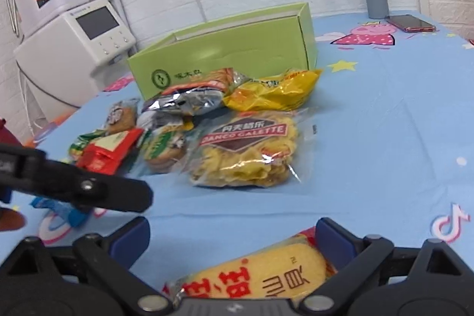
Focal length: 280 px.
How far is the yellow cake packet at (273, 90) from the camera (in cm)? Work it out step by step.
Actual size ≈ 8.4 cm
Edge pixels: (234, 90), (312, 90)
Apparent size = 312 − 234 = 78 px
Distance from the camera = focal length × actual size ÷ apparent size = 280 × 8.4 ÷ 78 = 30.2 cm
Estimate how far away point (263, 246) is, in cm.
18.0
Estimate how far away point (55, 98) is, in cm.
90.9
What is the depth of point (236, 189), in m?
0.233
